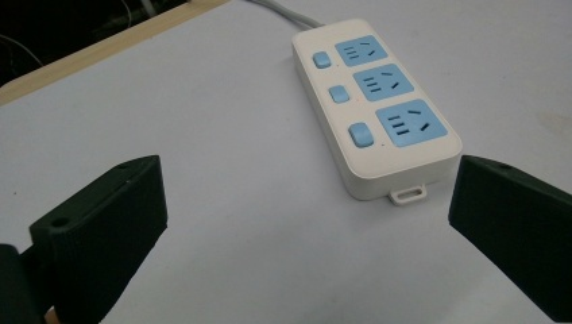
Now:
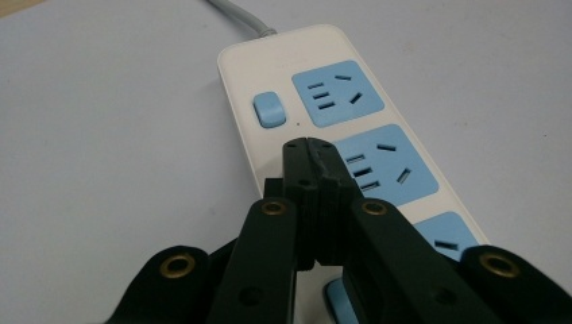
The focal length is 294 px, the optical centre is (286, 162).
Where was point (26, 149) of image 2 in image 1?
[182, 94]
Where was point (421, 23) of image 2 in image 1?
[425, 18]
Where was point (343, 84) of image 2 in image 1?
[364, 46]
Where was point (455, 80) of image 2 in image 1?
[445, 50]
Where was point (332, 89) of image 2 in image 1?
[358, 49]
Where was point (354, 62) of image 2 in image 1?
[372, 36]
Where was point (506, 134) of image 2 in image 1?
[476, 78]
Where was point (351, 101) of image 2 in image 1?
[369, 54]
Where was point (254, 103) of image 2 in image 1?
[313, 57]
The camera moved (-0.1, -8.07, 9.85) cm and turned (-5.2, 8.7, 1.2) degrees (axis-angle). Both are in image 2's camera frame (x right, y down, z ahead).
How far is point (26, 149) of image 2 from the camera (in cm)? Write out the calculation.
Same point in image 1: (182, 94)
Lens distortion: small
With the camera's turn undone = (182, 94) rotated by (5.2, -8.7, -1.2) degrees = (123, 62)
Shift in x = 123 - 26 = 97 px
Pixels from centre = 123 - 286 = -163 px
Depth = (focal length * move right - pixels from centre * move ahead) / shift = (294 * (-0.1) - (-163) * 9.85) / 97 = (-29.4 - (-1605.55)) / 97 = 1576.15 / 97 = 16.2 cm
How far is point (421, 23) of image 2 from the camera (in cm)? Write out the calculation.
Same point in image 1: (425, 18)
Lens distortion: small
With the camera's turn undone = (425, 18) rotated by (5.2, -8.7, -1.2) degrees = (376, -10)
Shift in x = 376 - 421 = -45 px
Pixels from centre = 376 - 286 = 90 px
Depth = (focal length * move right - pixels from centre * move ahead) / shift = (294 * (-0.1) - 90 * 9.85) / (-45) = (-29.4 - 886.5) / (-45) = -915.9 / (-45) = 20.4 cm
